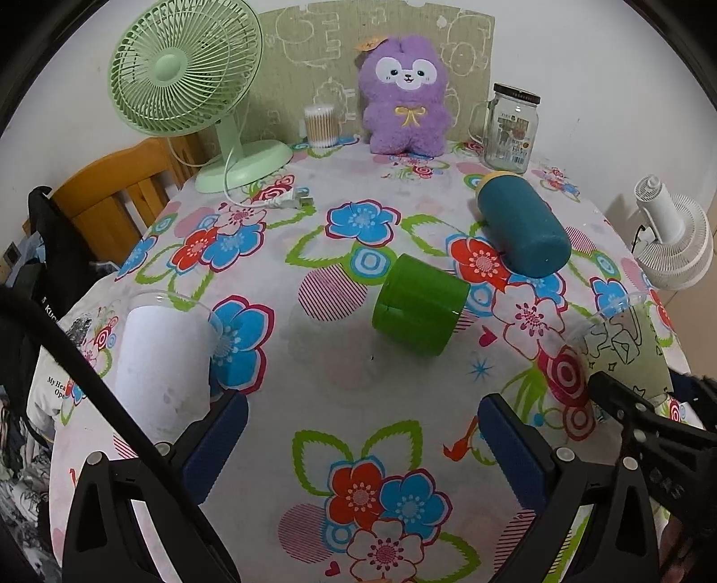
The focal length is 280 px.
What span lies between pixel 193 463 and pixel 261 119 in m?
0.55

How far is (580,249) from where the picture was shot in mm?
241

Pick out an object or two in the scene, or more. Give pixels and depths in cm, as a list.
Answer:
- teal bottle (522, 224): 19.3 cm
- green cup (419, 309): 14.9 cm
- white cup (164, 358): 12.0 cm
- flowered tablecloth (350, 403): 16.2 cm

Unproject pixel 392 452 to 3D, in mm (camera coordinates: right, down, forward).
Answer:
(18, 80, 143)

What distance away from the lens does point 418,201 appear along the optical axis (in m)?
0.29

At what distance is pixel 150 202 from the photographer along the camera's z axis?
473 mm

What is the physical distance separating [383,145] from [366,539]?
0.45m

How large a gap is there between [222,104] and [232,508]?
405mm

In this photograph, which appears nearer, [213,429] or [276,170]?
[213,429]

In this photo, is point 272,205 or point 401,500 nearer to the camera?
point 401,500

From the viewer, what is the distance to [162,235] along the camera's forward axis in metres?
0.29

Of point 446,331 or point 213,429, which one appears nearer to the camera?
point 213,429

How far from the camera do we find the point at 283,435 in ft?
0.49

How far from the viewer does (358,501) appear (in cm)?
12.6

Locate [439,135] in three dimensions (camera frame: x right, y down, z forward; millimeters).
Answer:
(120, -272, 346)

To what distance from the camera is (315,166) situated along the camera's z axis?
0.36 meters

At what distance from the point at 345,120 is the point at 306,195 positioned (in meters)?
0.27

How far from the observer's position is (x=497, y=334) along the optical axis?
184 millimetres
